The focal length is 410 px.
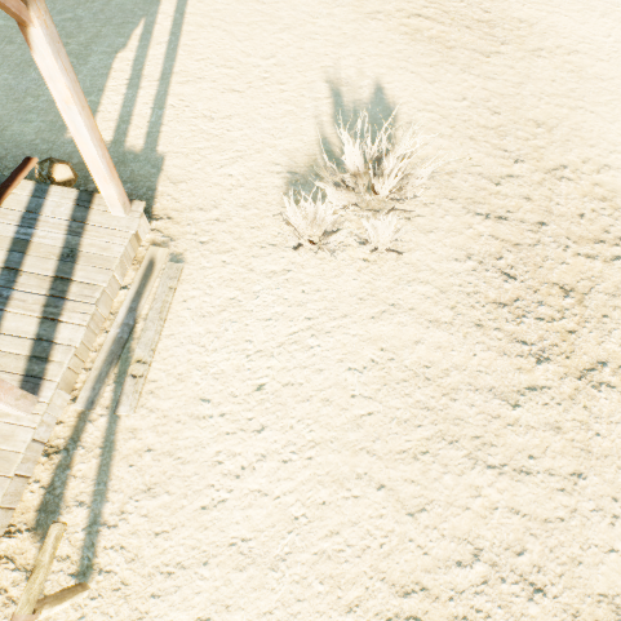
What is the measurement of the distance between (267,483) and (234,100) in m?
5.96

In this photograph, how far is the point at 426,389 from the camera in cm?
494

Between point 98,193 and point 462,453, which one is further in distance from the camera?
point 98,193

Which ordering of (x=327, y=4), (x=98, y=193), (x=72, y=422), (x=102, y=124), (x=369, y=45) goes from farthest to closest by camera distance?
1. (x=327, y=4)
2. (x=369, y=45)
3. (x=102, y=124)
4. (x=98, y=193)
5. (x=72, y=422)

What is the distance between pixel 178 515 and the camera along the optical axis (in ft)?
13.8

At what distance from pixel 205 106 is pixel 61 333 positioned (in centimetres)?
436

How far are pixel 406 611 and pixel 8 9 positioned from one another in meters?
5.88

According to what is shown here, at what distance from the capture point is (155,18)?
771 centimetres

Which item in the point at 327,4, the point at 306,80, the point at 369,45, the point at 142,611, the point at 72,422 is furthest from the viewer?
the point at 327,4

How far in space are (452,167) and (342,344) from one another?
3771mm

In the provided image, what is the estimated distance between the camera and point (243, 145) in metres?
6.46

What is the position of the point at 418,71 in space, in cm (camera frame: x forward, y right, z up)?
(774, 215, 472)

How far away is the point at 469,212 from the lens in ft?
20.5

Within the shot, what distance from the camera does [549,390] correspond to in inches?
199

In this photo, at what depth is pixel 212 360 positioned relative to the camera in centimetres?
491

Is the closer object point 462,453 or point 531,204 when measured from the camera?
point 462,453

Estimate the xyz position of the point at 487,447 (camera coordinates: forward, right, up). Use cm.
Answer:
(469, 204, -155)

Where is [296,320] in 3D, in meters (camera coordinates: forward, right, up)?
(5.21, -0.16, -0.11)

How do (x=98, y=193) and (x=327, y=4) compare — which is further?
(x=327, y=4)

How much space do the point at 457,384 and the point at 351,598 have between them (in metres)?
2.48

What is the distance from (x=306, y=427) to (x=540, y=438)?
2.76 metres

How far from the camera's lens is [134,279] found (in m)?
5.24

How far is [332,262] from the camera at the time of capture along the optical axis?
5.63 m
